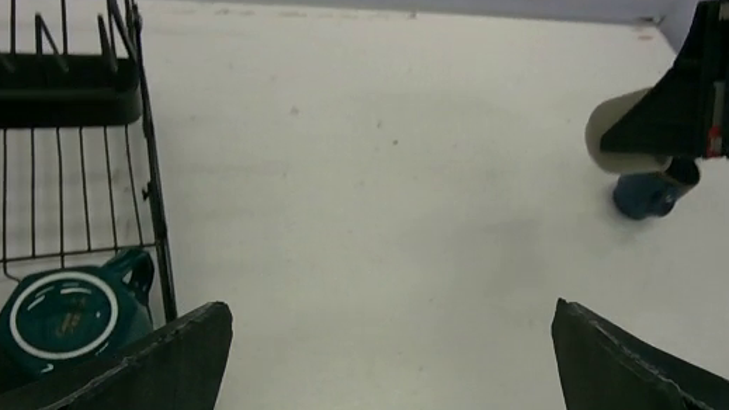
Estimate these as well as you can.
sideways move to the dish rack at pixel x=61, y=186 (mm; positive means left): 278
lateral correction for the dark teal mug at pixel x=66, y=316: left
depth at the dish rack at pixel x=61, y=186 (mm): 438
the dark teal mug at pixel x=66, y=316 distance along gripper axis (mm): 76
